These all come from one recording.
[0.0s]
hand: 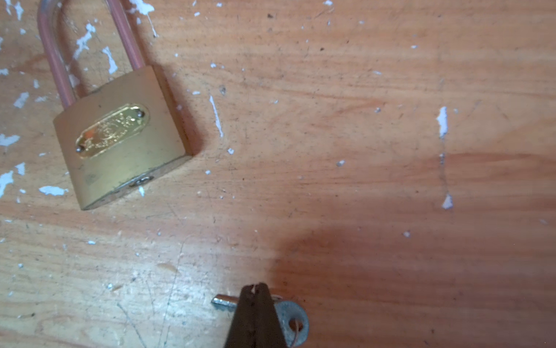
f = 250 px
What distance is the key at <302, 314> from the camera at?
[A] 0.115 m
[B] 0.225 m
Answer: [A]
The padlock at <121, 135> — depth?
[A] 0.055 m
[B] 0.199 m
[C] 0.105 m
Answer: [C]
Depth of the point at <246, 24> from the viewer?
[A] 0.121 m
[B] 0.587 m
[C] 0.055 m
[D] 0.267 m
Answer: [A]
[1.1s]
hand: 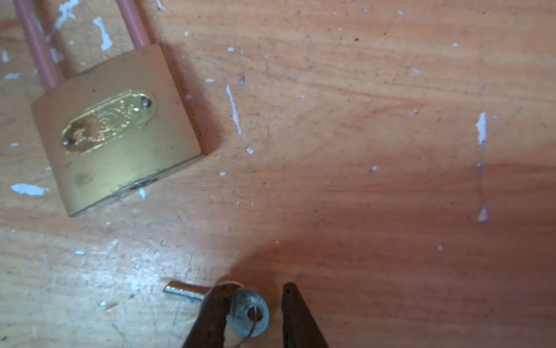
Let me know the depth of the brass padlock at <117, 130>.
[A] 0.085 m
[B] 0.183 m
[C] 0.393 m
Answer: [A]
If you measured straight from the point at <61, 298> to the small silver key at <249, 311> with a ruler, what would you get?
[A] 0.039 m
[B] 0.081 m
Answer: [B]
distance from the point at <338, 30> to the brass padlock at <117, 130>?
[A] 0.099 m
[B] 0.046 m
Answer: [A]
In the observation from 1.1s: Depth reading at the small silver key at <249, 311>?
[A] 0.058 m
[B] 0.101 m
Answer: [B]
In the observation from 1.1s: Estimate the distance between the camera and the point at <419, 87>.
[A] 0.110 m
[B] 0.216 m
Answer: [A]
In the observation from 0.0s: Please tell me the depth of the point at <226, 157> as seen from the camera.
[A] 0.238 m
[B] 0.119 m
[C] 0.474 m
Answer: [B]
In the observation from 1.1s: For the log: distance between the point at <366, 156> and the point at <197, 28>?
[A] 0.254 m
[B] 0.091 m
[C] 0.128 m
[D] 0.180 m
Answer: [B]
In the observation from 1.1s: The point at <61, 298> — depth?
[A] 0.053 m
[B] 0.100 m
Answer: [B]
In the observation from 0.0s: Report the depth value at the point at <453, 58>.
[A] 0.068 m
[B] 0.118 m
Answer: [B]
